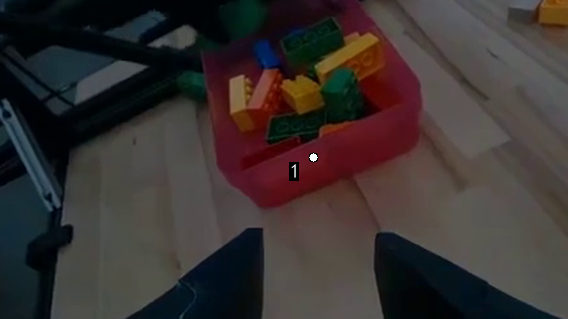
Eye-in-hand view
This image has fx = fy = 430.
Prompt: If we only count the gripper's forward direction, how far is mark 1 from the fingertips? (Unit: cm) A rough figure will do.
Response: 26 centimetres.

